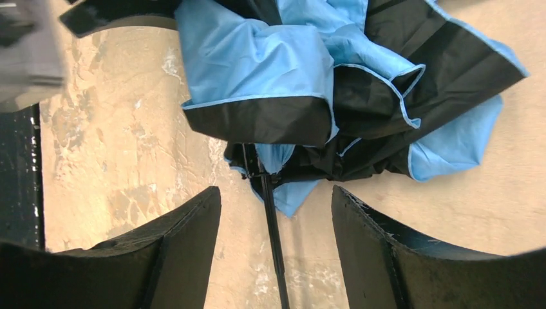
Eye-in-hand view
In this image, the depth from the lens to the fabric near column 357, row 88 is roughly 15 cm.
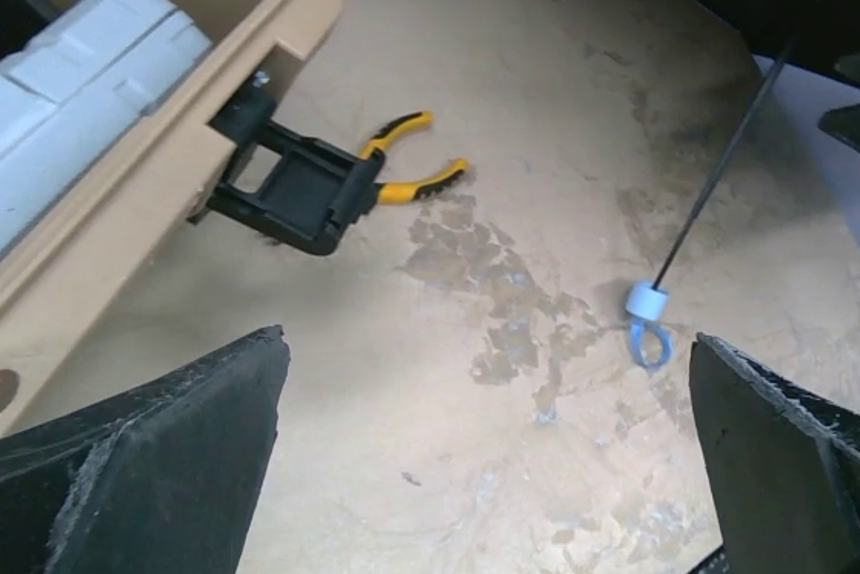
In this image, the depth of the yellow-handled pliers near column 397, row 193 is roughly 46 cm.
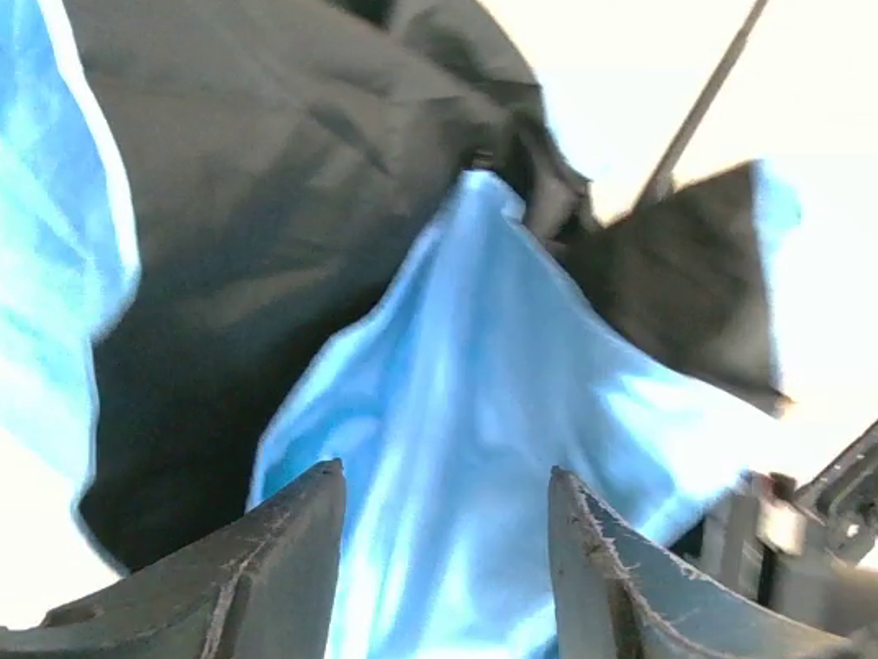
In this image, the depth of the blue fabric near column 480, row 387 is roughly 17 cm.
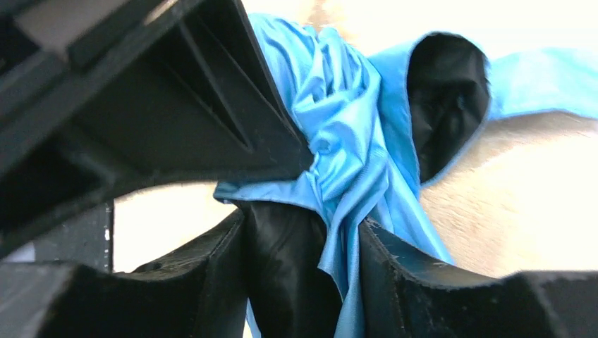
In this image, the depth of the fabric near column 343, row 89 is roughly 13 cm.
